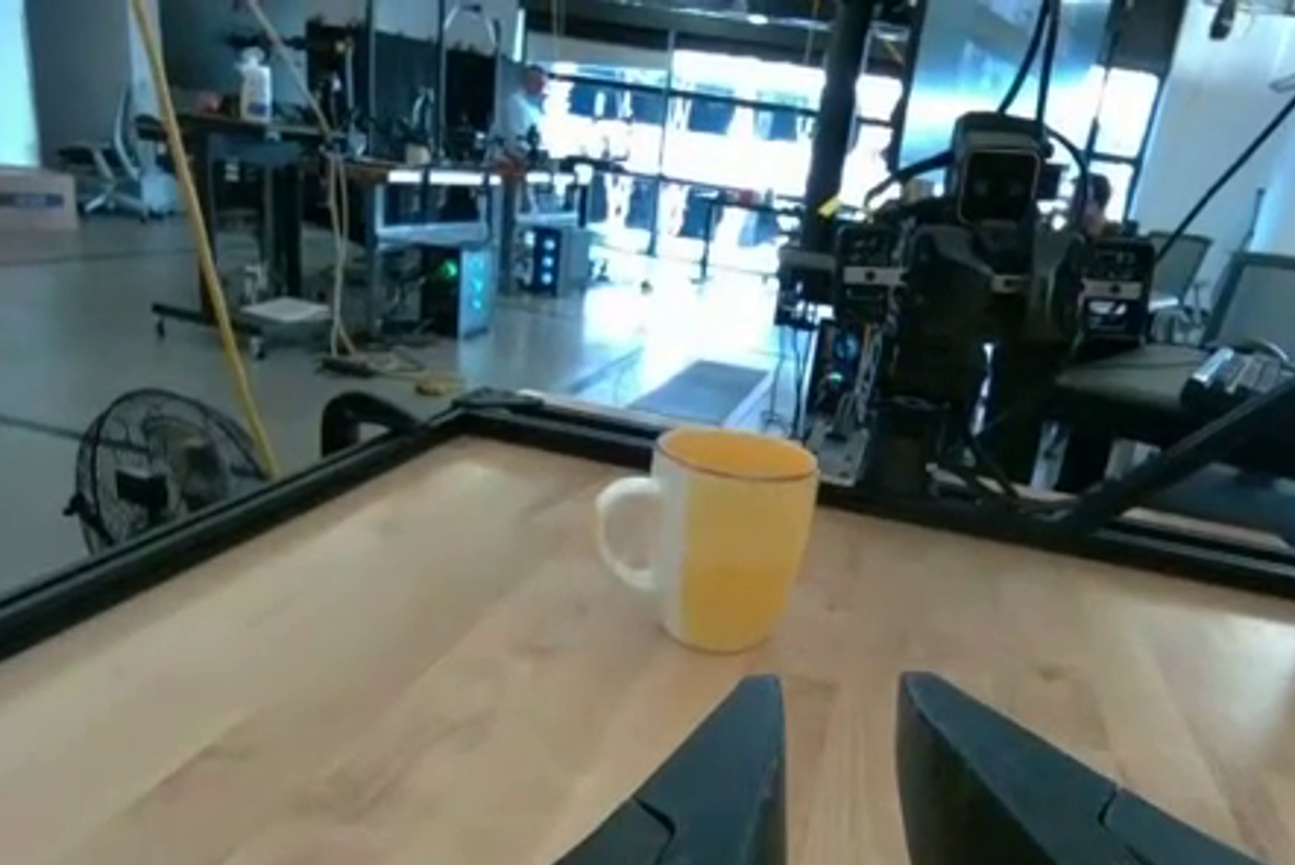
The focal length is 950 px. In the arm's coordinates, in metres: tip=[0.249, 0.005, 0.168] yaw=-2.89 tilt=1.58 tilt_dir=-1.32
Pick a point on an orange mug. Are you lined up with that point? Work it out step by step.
Orange mug: pixel (728, 488)
Spot straight below the gripper: below the image
Offset right in the image ≈ -0.006 m
Offset up in the image ≈ 0.344 m
Image right, in the arm's axes = (cos(yaw), sin(yaw)) = (cos(-2.89), sin(-2.89)) = (-0.969, -0.249)
Image up, in the arm's axes = (-sin(yaw), cos(yaw)) = (0.249, -0.969)
Move = offset right · image right + offset up · image up = -0.006 · (-0.969, -0.249) + 0.344 · (0.249, -0.969) = (0.091, -0.332) m
Goal = tip + move = (0.249, 0.005) + (0.091, -0.332) = (0.340, -0.327) m
Distance to move = √(0.091² + (-0.332)²) = 0.344 m
Lined up (within 0.02 m)? 0.344 ≥ 0.02, so no
